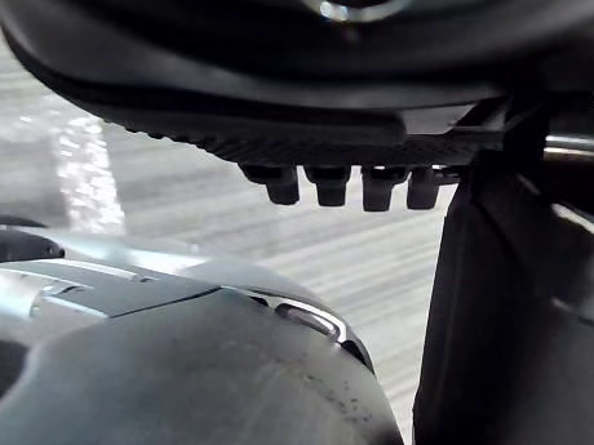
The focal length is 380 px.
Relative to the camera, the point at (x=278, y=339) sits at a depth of 12 centimeters.
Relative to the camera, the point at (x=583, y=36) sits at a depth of 4 centimeters.
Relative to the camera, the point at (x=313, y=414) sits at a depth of 9 centimeters.
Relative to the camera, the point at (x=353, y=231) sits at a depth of 71 centimeters.
